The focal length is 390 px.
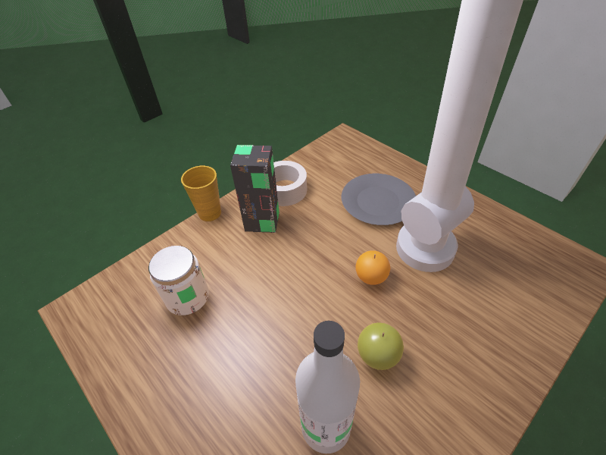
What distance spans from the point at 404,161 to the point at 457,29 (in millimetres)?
527

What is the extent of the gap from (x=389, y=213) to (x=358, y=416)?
0.446m

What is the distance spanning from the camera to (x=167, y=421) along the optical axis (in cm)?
60.6

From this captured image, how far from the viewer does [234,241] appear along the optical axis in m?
0.849

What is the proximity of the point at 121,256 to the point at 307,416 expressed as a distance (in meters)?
1.570

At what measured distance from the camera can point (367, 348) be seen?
61.4 cm

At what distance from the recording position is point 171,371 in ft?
2.162

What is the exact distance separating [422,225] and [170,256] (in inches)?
17.97

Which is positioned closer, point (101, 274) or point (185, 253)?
point (185, 253)

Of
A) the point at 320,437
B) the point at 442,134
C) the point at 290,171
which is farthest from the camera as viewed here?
the point at 290,171

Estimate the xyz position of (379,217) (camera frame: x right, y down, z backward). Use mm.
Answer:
(172, -23, -872)

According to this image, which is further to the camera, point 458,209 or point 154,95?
point 154,95

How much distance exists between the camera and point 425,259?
754mm

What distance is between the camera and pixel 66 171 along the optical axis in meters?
2.223

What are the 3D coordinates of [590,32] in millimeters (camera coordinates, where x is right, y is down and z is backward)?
(1101, -747, -1479)

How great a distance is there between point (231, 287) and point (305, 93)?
2.225 metres

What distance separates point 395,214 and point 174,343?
1.739ft

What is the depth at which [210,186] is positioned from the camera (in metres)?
0.813

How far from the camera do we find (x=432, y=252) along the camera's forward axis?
0.765 m

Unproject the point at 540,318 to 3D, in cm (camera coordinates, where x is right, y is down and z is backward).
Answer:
(43.1, 16.5, -70.0)

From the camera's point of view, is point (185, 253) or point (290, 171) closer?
point (185, 253)

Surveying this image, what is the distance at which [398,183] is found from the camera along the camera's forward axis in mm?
939

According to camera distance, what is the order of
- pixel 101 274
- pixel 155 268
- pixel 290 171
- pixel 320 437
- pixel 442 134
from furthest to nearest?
pixel 290 171
pixel 101 274
pixel 155 268
pixel 442 134
pixel 320 437
